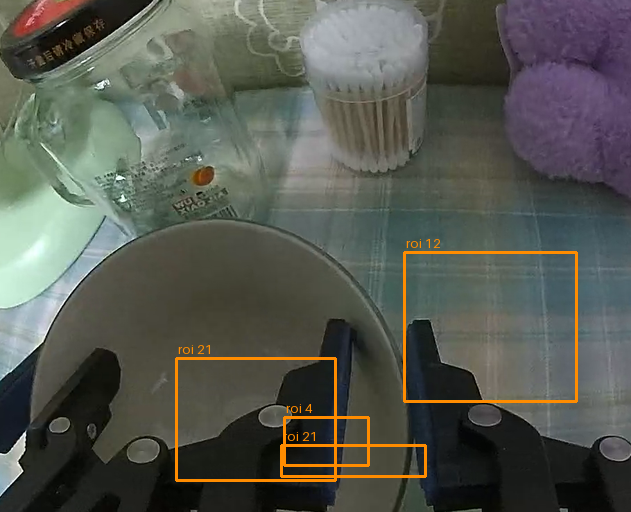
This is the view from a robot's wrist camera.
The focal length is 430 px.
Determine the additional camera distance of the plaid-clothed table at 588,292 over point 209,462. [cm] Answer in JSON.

{"answer_cm": 8.9}

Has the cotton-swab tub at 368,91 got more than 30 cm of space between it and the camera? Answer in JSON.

{"answer": false}

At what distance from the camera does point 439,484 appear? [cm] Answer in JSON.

{"answer_cm": 6.5}

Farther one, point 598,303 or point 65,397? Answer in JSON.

{"answer": "point 598,303"}

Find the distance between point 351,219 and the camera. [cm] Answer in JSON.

{"answer_cm": 20.6}

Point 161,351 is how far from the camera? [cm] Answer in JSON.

{"answer_cm": 15.6}

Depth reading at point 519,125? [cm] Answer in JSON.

{"answer_cm": 17.4}

